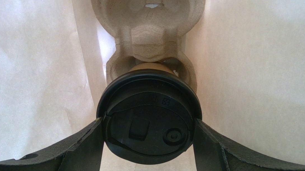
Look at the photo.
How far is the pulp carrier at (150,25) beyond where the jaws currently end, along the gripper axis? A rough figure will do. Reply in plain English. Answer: Depth-wise, along the approach, the pulp carrier at (150,25) lies in front of the fingers by 9 cm.
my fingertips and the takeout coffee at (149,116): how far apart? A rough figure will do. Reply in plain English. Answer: The takeout coffee at (149,116) lies roughly 2 cm from the fingertips.
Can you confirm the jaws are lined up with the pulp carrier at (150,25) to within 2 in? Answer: Yep
